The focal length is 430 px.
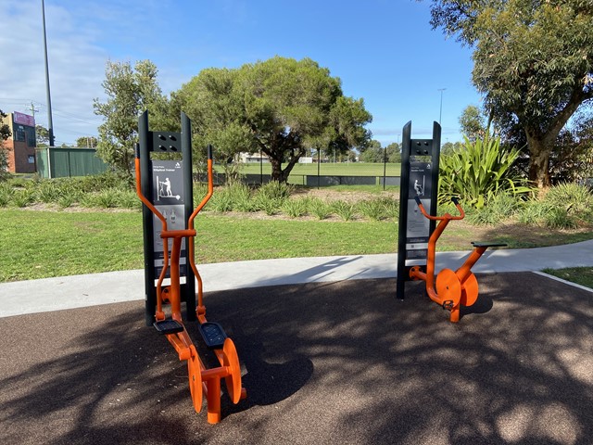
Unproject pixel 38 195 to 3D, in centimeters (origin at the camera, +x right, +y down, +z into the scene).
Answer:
(-837, -89, 1403)

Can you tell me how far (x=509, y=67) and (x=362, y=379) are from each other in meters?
9.98

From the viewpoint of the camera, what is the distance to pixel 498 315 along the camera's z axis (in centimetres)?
455

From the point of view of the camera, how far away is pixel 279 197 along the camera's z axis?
14078 mm

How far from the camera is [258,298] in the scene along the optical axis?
5.02 meters

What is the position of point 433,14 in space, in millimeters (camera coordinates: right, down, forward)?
(4152, -6320, 13148)

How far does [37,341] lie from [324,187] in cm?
1768

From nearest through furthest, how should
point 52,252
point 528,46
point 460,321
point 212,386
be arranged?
1. point 212,386
2. point 460,321
3. point 52,252
4. point 528,46

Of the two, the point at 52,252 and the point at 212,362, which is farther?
the point at 52,252

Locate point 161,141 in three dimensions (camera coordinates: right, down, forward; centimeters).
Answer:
(-123, -74, 395)

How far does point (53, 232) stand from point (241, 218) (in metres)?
4.49

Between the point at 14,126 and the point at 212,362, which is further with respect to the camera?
the point at 14,126

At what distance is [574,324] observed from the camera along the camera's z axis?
4309mm

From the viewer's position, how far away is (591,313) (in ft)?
15.0

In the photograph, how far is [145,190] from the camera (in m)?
3.95

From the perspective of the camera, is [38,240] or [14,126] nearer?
[38,240]

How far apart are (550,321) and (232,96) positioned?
13734 millimetres

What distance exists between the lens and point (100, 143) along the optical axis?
15953mm

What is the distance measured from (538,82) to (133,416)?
37.8 ft

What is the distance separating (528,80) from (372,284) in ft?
26.7

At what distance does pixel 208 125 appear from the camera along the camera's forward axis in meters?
15.9

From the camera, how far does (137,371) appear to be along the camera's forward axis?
3273 mm

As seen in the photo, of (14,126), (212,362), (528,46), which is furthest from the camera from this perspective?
(14,126)
